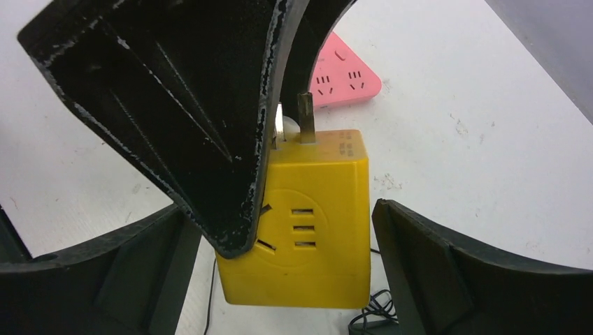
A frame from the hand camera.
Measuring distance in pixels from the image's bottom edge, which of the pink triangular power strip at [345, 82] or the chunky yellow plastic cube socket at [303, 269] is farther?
the pink triangular power strip
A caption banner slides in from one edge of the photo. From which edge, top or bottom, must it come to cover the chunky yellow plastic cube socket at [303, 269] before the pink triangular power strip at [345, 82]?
bottom
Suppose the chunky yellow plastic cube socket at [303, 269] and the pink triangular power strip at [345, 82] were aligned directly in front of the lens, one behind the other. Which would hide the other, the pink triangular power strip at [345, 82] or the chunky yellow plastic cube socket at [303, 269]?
the chunky yellow plastic cube socket
